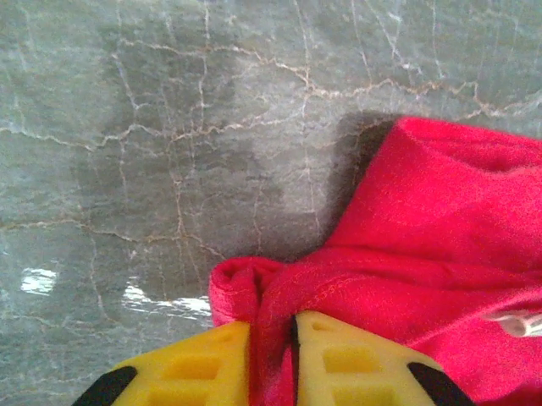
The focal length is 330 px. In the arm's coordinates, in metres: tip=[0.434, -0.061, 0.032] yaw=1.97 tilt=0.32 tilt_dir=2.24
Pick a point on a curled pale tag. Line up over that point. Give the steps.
Curled pale tag: at (520, 323)
Where the gripper would land: (271, 326)
Gap right in the image ≈ 0.084 m
Gap up in the image ≈ -0.014 m
Image right, in the arm's axes = (cos(yaw), sin(yaw)) = (cos(1.97), sin(1.97)) = (-0.389, 0.921)
Image up, in the arm's axes = (-sin(yaw), cos(yaw)) = (-0.921, -0.389)
Move = gap right × image right + gap up × image up = 0.084 × (-0.389, 0.921) + (-0.014) × (-0.921, -0.389) = (-0.020, 0.083) m
Goal = tip + move = (0.434, -0.061) + (-0.020, 0.083) = (0.414, 0.022) m
Distance to move = √((-0.020)² + 0.083²) = 0.085 m
Lined up already (within 0.02 m)? 0.085 ≥ 0.02, so no
